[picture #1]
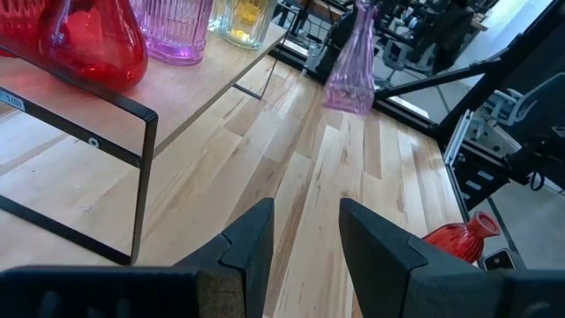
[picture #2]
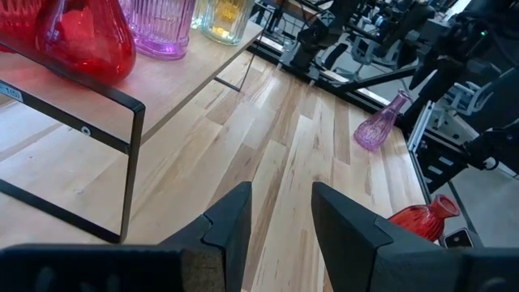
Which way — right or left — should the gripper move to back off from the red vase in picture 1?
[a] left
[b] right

a

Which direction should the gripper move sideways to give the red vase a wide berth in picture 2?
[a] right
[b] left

a

